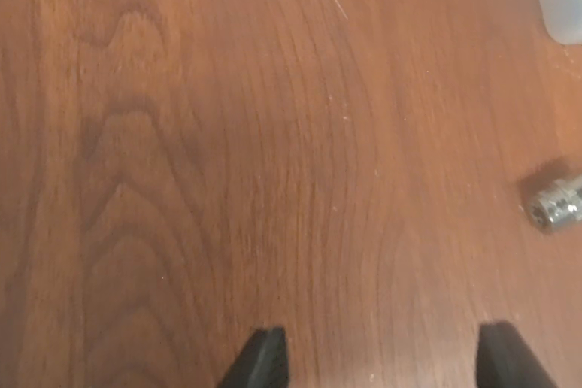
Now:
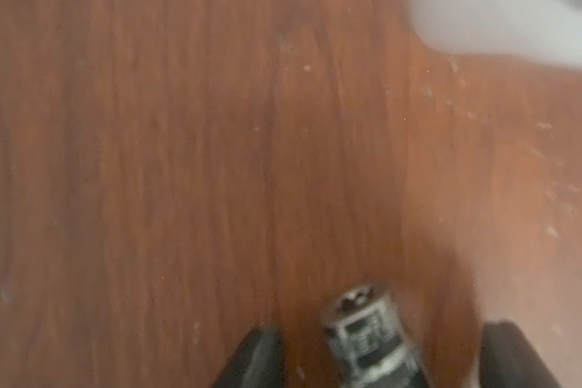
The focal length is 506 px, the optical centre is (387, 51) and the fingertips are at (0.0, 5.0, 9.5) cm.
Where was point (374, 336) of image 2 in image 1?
[567, 197]
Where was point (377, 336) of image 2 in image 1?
[568, 197]
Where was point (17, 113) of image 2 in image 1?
[371, 82]
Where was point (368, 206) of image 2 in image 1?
[539, 122]
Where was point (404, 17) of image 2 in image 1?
[543, 30]
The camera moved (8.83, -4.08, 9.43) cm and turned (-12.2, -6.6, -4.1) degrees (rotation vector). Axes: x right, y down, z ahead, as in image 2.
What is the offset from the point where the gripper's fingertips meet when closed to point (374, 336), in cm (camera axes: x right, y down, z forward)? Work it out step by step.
In image 1: (567, 197)
Lens distortion: small
Corrected for the turn = (567, 197) rotated by (12.2, 6.6, 4.1) degrees = (619, 104)
Shift in x = 619 - 374 = 245 px
Pixels from centre = 619 - 387 = 232 px
Depth = (focal length · move right - pixels from centre · move ahead) / shift = (506 · 8.83 - 232 · 9.43) / 245 = (4467.98 - 2187.76) / 245 = 2280.22 / 245 = 9.3 cm
Right of the camera ≈ -0.3 cm
Down from the camera ≈ 4.9 cm
Offset = (right, down, depth) - fingertips = (-0.3, 4.9, 9.3) - (0.0, 5.0, 9.5) = (-0.3, -0.1, -0.2) cm
Between the fingers? yes
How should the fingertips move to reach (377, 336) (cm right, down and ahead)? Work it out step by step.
In image 1: (568, 197)
Lens distortion: small
Corrected for the turn = (568, 197) rotated by (12.2, 6.6, 4.1) degrees = (621, 104)
Shift in x = 621 - 377 = 244 px
Pixels from centre = 621 - 387 = 234 px
Depth = (focal length · move right - pixels from centre · move ahead) / shift = (506 · 8.83 - 234 · 9.43) / 244 = (4467.98 - 2206.62) / 244 = 2261.36 / 244 = 9.3 cm
Right of the camera ≈ -0.2 cm
Down from the camera ≈ 4.9 cm
Offset = (right, down, depth) - fingertips = (-0.2, 4.9, 9.3) - (0.0, 5.0, 9.5) = (-0.2, -0.1, -0.2) cm
Between the fingers? yes
